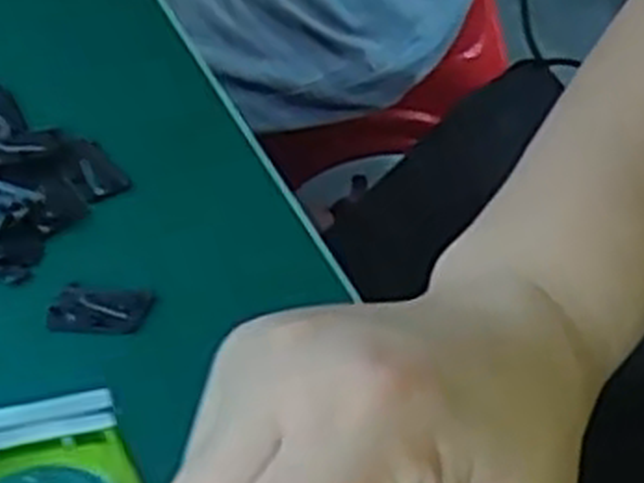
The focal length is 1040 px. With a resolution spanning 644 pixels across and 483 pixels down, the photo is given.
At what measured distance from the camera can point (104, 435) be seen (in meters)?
0.257

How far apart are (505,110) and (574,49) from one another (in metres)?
0.899

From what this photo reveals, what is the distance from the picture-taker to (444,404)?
21.8 centimetres

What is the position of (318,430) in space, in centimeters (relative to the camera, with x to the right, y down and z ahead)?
(-0.1, 3.8, 21.3)

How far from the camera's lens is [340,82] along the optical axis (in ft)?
2.461

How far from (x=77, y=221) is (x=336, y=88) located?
38.1 centimetres

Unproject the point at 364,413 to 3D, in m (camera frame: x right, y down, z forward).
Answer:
(0.009, 0.035, 0.212)

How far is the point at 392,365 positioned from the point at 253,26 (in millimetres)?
541

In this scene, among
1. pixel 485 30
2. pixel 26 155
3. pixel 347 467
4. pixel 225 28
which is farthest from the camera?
pixel 485 30

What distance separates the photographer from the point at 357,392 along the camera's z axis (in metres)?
0.213

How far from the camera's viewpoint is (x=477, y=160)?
0.719m

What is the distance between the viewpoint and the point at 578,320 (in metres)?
0.264

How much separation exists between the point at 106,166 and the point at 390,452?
23.6 cm

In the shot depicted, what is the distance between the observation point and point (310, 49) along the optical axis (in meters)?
0.741

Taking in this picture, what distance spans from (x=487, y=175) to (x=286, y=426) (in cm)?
52.1

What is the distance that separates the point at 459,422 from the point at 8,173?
0.802ft

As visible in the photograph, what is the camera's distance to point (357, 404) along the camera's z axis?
21.2 cm

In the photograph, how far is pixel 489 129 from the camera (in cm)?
71.7

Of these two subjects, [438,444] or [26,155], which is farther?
[26,155]

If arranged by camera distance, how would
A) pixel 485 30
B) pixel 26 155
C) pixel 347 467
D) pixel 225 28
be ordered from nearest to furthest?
pixel 347 467 < pixel 26 155 < pixel 225 28 < pixel 485 30

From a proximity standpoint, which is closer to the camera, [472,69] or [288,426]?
[288,426]

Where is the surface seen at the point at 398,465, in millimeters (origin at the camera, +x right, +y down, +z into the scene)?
(16, 45, 212)

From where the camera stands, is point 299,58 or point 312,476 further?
point 299,58
